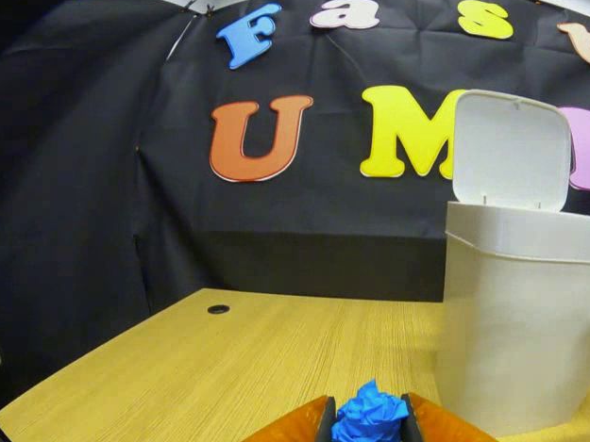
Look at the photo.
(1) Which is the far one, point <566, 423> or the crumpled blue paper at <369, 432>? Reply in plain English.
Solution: Comparing point <566, 423> with the crumpled blue paper at <369, 432>, the object at greater depth is point <566, 423>.
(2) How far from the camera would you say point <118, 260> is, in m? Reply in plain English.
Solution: The camera is separated from point <118, 260> by 0.811 meters.
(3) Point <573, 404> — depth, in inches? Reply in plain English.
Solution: Point <573, 404> lies at roughly 6.2 inches from the camera.
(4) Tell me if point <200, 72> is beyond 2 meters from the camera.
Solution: No
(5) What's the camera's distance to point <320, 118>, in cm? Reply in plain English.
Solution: Point <320, 118> is at a depth of 75.7 centimeters.
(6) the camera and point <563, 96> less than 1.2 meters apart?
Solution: Yes
